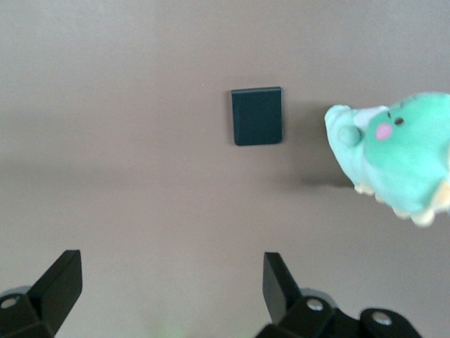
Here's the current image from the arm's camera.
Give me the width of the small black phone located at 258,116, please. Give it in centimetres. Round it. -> ~7 centimetres
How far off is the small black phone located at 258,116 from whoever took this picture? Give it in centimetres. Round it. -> ~46 centimetres
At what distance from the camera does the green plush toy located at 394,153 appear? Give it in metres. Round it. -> ~0.30 metres
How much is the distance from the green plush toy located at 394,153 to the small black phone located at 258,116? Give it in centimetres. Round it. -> ~19 centimetres
